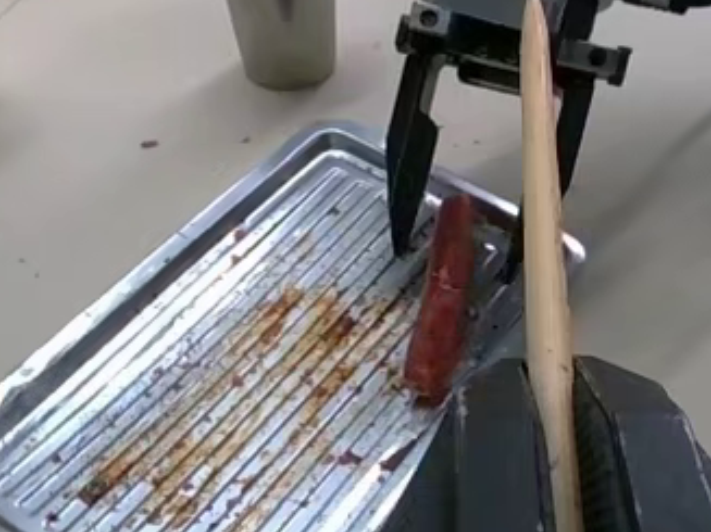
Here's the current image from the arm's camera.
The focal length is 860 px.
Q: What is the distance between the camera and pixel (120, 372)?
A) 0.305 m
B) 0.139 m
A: A)
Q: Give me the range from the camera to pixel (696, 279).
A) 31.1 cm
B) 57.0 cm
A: A)
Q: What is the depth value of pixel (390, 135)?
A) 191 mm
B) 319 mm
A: B)
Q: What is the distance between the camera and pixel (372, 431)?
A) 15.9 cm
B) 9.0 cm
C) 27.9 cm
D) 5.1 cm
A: C)
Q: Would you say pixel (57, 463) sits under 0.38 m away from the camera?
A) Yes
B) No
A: A)
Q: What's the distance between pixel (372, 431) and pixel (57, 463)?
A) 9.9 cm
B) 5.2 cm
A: A)
